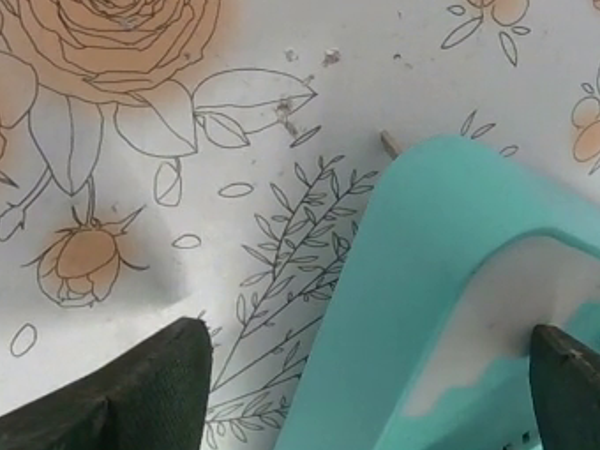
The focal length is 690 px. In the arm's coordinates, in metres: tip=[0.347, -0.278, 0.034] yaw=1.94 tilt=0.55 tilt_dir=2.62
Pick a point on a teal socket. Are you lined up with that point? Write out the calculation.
Teal socket: pixel (456, 263)
Going straight down, the gripper lands at: (366, 335)
Error right in the image ≈ 0.007 m
Error up in the image ≈ 0.029 m
Image right, in the arm's axes = (cos(yaw), sin(yaw)) = (cos(1.94), sin(1.94)) = (-0.361, 0.933)
Image up, in the arm's axes = (-sin(yaw), cos(yaw)) = (-0.933, -0.361)
Move = error right × image right + error up × image up = 0.007 × (-0.361, 0.933) + 0.029 × (-0.933, -0.361) = (-0.030, -0.004) m
Target = tip + move = (0.347, -0.278) + (-0.030, -0.004) = (0.317, -0.282) m
Distance to move = √((-0.030)² + (-0.004)²) = 0.030 m
Lined up (within 0.02 m)? 0.030 ≥ 0.02, so no
